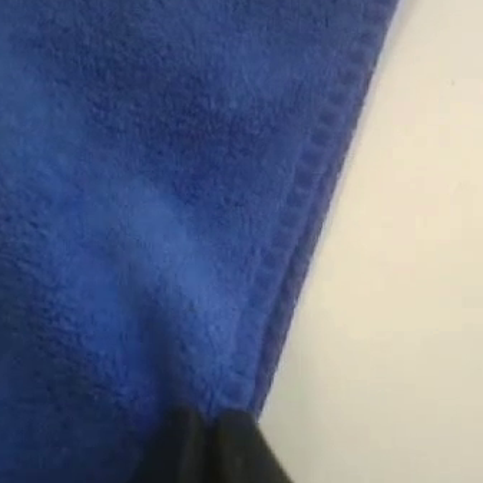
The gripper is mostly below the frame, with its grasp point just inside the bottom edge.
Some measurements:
[request] After going 0.051 m forward, am I still short of the towel @ (10, 251)? Yes or no?
[reply] No.
[request] I need to center on the towel @ (10, 251). Shift left or right? Tell me briefly.
[reply] My answer: left.
